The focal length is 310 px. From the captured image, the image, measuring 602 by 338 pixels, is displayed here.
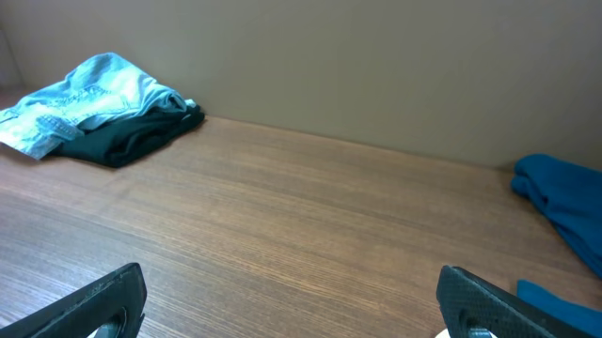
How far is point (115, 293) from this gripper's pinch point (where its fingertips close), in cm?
5.0

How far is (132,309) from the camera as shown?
3.40 inches

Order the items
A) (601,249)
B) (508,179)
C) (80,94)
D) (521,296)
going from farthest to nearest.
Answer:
(80,94), (508,179), (601,249), (521,296)

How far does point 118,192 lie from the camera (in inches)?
17.05

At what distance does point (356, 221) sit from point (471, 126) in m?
0.305

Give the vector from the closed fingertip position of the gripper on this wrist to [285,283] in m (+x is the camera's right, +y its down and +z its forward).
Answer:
(-0.013, 0.085, 0.221)

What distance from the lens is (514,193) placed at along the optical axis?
498mm

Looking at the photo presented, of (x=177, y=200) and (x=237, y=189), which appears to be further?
(x=237, y=189)

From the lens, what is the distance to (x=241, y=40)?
1.976 ft

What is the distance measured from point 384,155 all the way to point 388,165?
39 millimetres

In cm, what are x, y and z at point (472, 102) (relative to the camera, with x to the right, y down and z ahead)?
(30.2, -11.3, 52.5)

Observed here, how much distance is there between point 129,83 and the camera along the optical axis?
2.101ft

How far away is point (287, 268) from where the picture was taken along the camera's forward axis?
33.2 centimetres

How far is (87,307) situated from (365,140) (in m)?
0.592

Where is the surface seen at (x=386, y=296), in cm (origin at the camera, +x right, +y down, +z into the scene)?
(8.9, 13.1, 30.9)

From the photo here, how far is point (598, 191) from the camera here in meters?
0.444

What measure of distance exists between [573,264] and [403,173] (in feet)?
0.822

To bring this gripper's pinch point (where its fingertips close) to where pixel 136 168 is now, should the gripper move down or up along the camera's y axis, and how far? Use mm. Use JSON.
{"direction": "up", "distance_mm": 34}

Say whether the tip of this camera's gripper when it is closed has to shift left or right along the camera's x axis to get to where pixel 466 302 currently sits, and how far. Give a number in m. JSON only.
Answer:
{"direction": "right", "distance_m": 0.045}

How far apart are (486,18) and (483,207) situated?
290mm

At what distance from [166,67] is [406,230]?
0.613 m

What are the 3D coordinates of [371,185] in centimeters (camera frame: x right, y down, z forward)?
(11.8, 2.8, 49.2)

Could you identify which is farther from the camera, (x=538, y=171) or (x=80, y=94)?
(x=80, y=94)

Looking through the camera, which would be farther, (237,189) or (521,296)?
(237,189)

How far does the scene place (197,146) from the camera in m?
0.574

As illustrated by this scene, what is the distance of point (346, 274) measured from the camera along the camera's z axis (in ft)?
1.082

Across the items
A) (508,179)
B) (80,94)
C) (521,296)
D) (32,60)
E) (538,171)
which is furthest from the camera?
(32,60)
